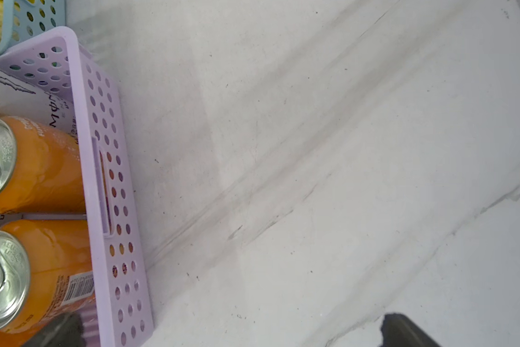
### To set a cup down as far from the basket at (121,321) as possible, which side of the image should it go on, right or left?
Right.

### Is the pixel column number of the basket at (121,321) higher than that of the image's centre column?
No.

